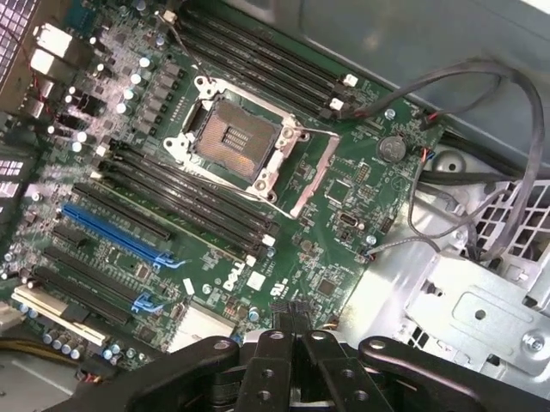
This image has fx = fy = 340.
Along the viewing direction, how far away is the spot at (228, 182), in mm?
about 274 mm
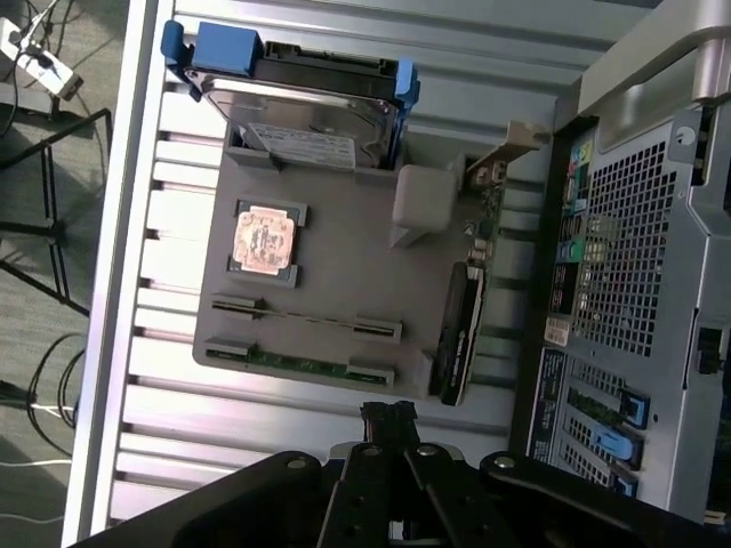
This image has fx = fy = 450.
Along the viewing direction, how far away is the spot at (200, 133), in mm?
about 359 mm
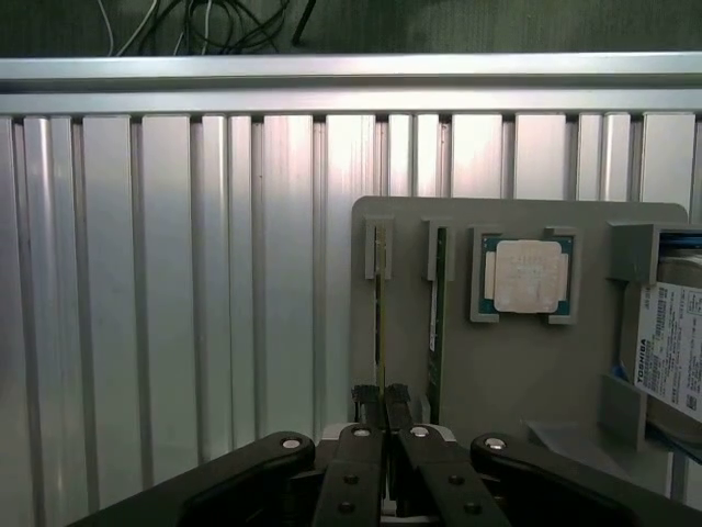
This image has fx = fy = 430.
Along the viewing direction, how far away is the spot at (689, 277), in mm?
about 208 mm
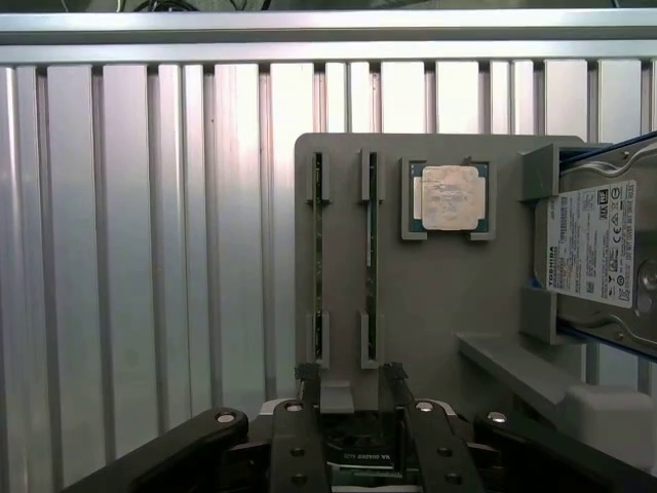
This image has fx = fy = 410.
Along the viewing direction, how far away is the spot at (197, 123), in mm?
about 290 mm
